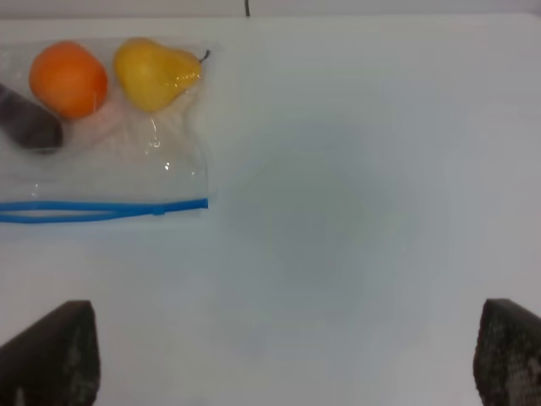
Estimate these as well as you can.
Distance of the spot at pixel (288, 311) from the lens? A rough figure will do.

About 0.42 meters.

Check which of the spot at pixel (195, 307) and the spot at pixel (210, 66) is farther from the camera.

The spot at pixel (210, 66).

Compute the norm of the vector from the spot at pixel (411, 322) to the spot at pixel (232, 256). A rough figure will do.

About 0.16 meters.

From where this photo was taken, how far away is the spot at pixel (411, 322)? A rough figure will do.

About 0.41 meters.

